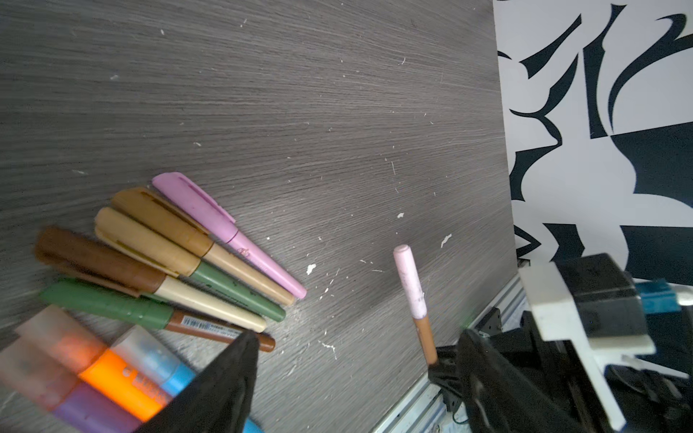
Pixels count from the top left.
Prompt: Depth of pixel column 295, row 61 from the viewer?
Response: 22.4 cm

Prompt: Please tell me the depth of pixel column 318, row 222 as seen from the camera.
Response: 23.5 cm

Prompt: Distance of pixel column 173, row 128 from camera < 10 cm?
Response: No

